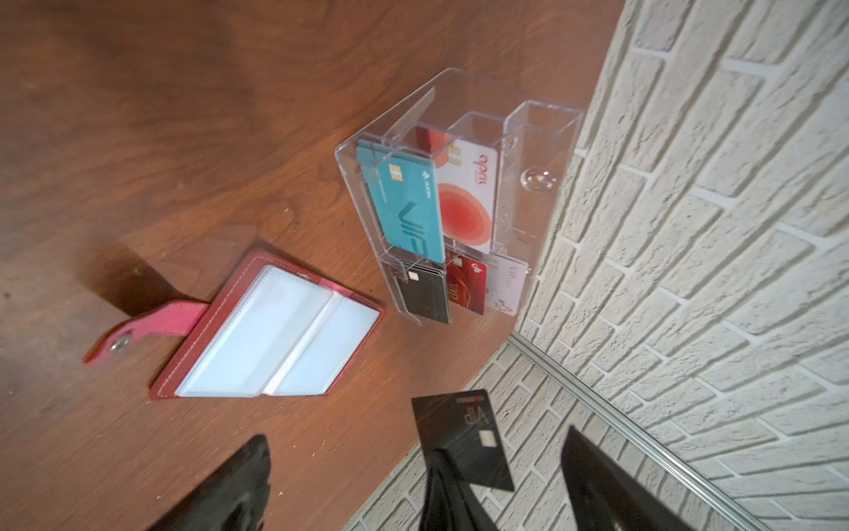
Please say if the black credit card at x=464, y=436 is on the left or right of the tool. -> That's right.
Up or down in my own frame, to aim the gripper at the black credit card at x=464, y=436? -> The gripper should go down.
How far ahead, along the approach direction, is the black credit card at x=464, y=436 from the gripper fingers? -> 70mm from the fingertips.
